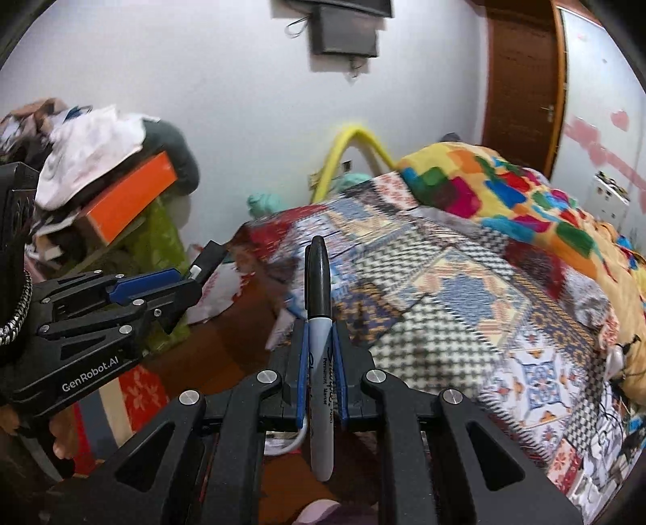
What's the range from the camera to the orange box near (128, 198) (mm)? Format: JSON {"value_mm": 438}
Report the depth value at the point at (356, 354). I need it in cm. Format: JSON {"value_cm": 8.8}
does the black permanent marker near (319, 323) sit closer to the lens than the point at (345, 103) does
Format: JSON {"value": true}
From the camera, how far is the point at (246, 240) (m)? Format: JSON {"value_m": 0.648}
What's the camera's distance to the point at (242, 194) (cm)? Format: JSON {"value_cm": 116.8}
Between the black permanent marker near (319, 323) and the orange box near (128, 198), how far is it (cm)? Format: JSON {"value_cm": 56.9}
